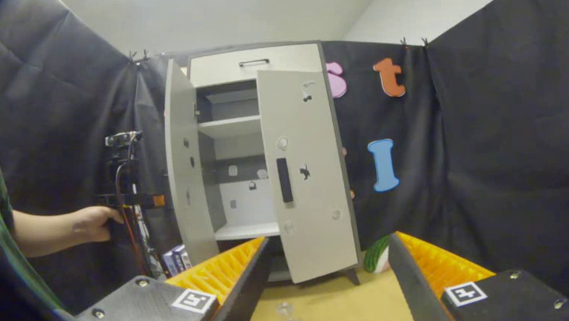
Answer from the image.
camera-nearest of pixel (395, 218) and the grey cabinet seen at (251, 67): the grey cabinet seen at (251, 67)
the grey cabinet seen at (251, 67) to pixel (271, 121) straight line: 25.3 centimetres
pixel (365, 51) to pixel (334, 213) dist: 109.2 centimetres
